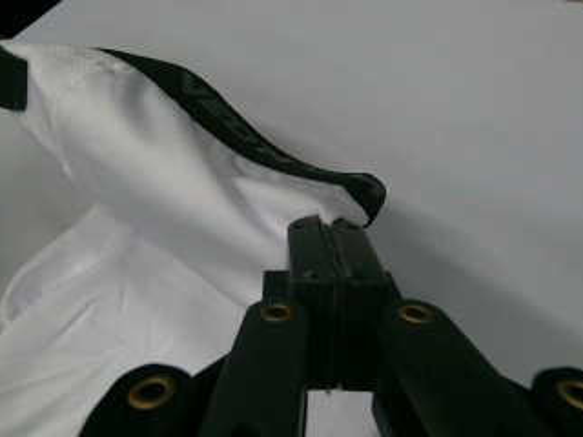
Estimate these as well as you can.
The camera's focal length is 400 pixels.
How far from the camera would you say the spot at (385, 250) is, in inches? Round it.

The spot at (385, 250) sits about 8 in away.

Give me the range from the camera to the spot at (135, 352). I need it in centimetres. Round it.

The depth is 21 cm.

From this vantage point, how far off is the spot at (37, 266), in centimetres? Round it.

25 cm or so.

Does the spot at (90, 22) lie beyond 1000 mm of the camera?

no

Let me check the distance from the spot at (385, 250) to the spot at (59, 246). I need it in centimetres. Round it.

My estimate is 21 cm.

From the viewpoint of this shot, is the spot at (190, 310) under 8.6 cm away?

no

